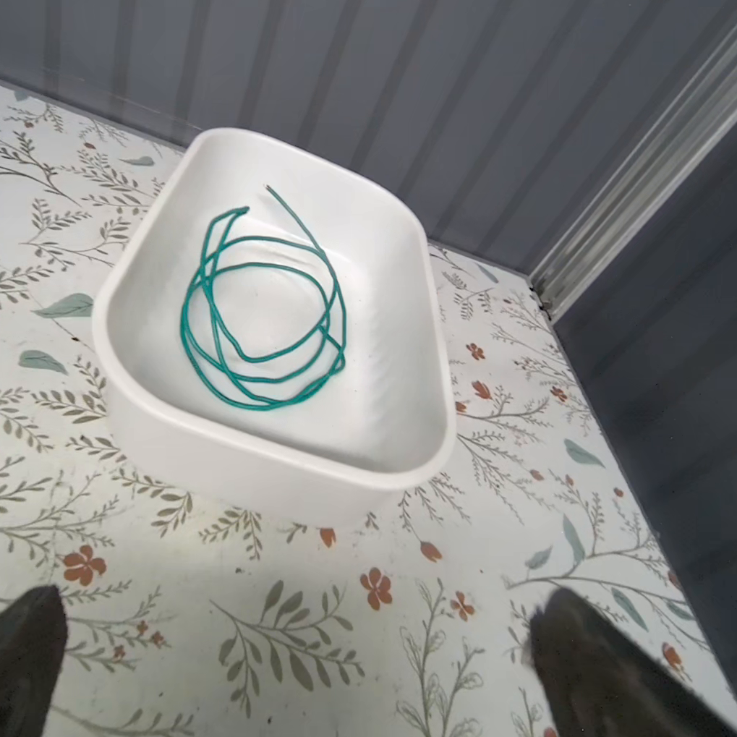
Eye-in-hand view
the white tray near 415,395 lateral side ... right
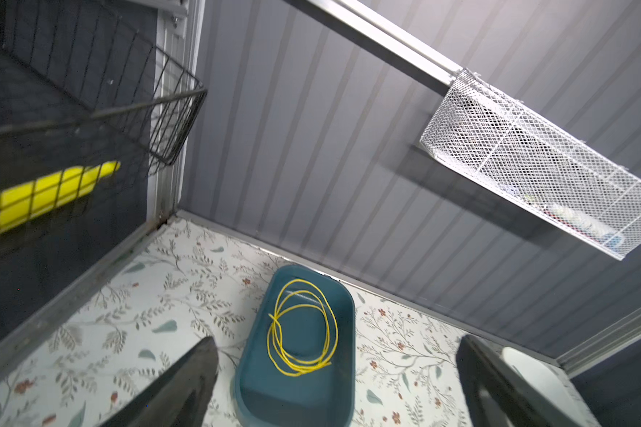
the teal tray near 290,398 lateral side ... left
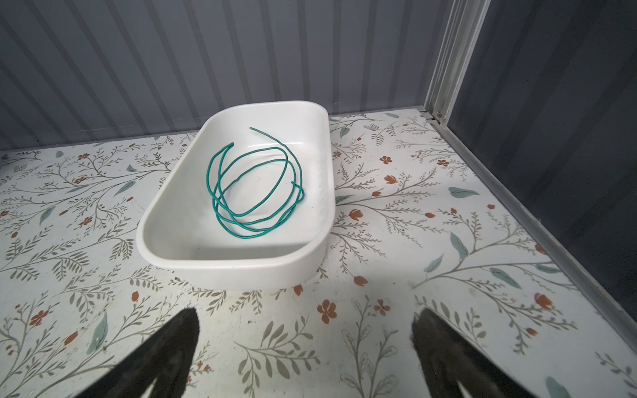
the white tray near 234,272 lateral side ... left
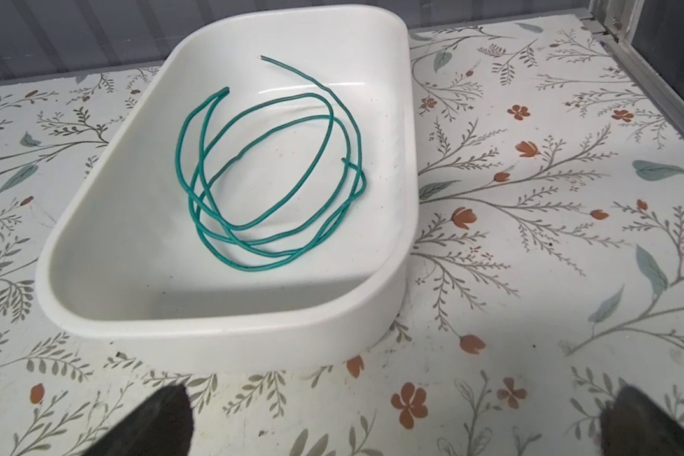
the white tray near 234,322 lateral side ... left
